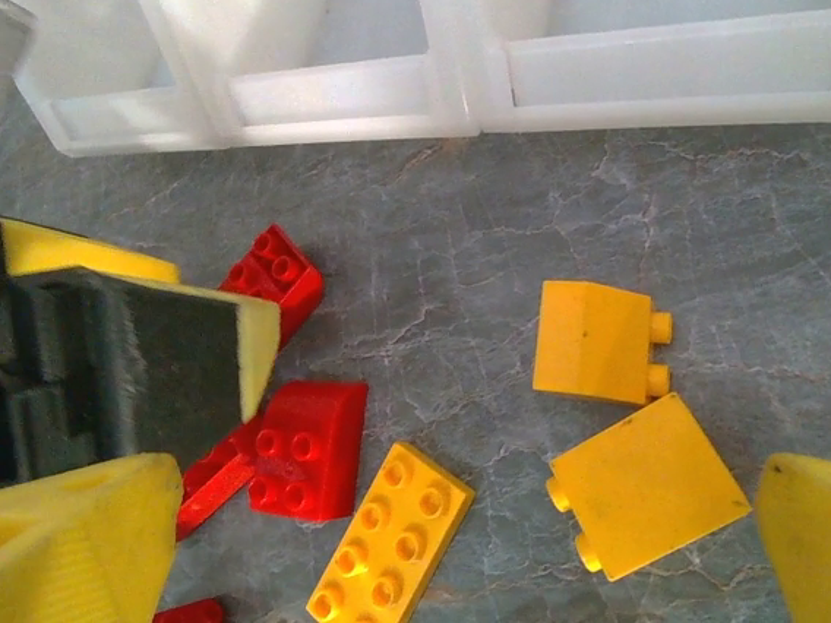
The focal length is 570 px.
### Is it wrong to say that the yellow lego near <414, 505> sits right of the yellow brick near <597, 329> from the camera's point of view?
Yes

### If the arm must stay on the far side of the yellow lego near <414, 505> from the yellow brick near <597, 329>, which side of the yellow lego near <414, 505> should it be on, left or right?
Left

